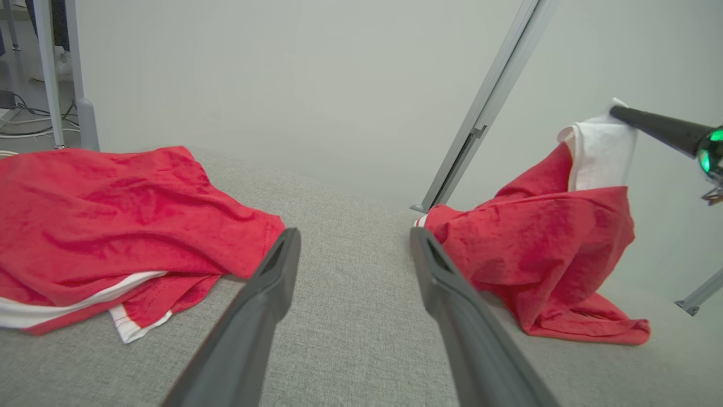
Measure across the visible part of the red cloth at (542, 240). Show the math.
True size ≈ 20.0 cm
Edge pixels: (513, 181), (593, 341)
Size in pixels = √((593 - 513)² + (341 - 181)²) = 179 px
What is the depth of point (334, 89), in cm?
66.3
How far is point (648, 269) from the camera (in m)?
0.877
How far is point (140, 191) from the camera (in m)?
0.208
